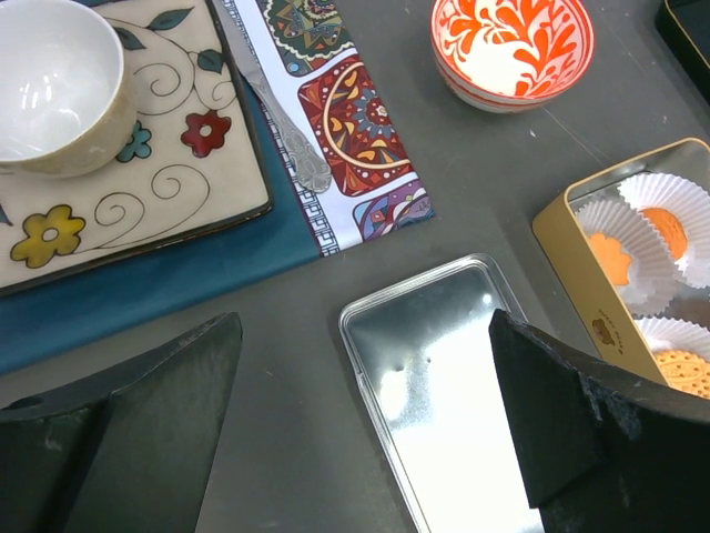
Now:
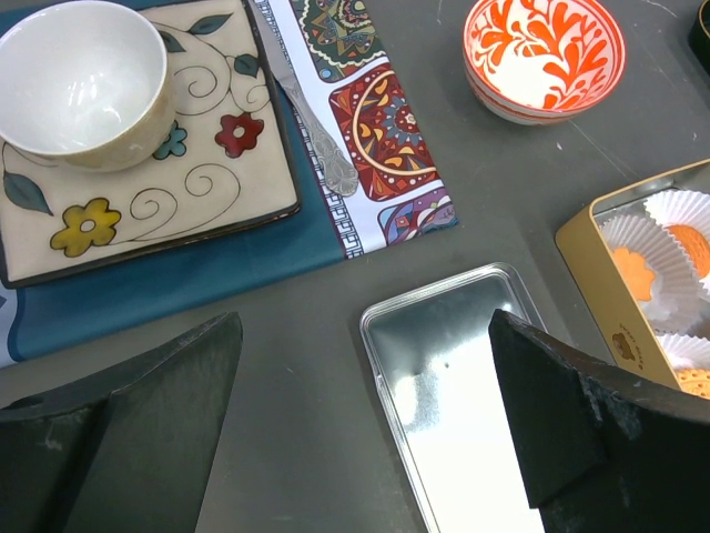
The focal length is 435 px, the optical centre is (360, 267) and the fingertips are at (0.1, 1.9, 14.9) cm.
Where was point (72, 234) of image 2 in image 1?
[34, 244]
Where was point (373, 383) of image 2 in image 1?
[355, 382]
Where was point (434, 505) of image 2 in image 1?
[422, 503]
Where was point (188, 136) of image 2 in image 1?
[152, 136]
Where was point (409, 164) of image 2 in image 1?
[383, 157]
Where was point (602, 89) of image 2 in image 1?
[573, 74]
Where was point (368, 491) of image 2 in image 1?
[355, 491]
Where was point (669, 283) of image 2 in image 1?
[645, 266]
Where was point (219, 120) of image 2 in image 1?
[184, 119]
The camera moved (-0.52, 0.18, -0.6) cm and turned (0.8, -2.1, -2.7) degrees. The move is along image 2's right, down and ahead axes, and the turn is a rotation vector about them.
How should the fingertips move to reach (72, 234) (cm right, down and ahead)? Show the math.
Same point in image 1: (34, 244)
Lens distortion: small, but the parallax is too slight for a reliable depth
Estimated depth ≈ 30.4 cm
Right of the camera ≈ -20.4 cm
Down from the camera ≈ -2.3 cm
Offset = (right, down, depth) - fingertips = (-20.4, -2.3, 30.4) - (0.1, 1.9, 14.9) = (-20.5, -4.2, 15.5) cm
Between the fingers? no
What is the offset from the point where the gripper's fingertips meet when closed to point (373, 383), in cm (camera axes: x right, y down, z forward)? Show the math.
Same point in image 1: (355, 382)
Lens distortion: small
With the camera's turn undone = (355, 382) rotated by (-0.8, 2.1, 2.7) degrees = (365, 389)
Parallax in x = 365 - 373 = -8 px, too small to triangulate
Estimated depth ≈ 29.2 cm
Right of the camera = (x - centre x) * depth / focal length = (373 - 360) * 29.2 / 435 = 0.9 cm
Down from the camera = (y - centre y) * depth / focal length = (383 - 267) * 29.2 / 435 = 7.8 cm
Offset = (right, down, depth) - fingertips = (0.9, 7.8, 29.2) - (0.1, 1.9, 14.9) = (0.8, 5.9, 14.3) cm
Between the fingers? no
